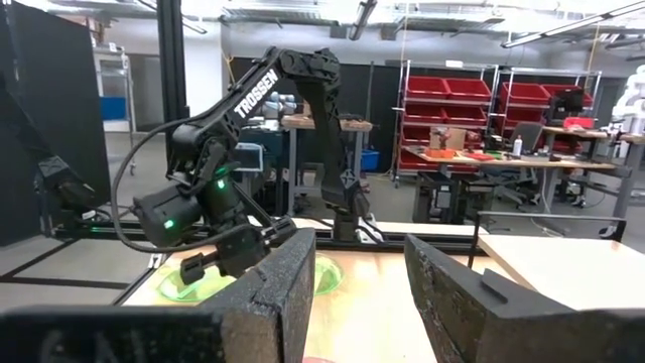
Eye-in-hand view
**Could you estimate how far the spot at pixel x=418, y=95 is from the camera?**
~415.2 cm

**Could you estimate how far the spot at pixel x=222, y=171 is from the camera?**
~43.3 cm

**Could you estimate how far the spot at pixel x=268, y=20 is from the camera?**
~464.6 cm

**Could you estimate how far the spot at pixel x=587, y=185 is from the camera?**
~350.5 cm

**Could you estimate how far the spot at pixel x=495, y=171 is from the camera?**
~345.6 cm

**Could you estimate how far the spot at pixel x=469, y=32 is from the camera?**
~464.3 cm

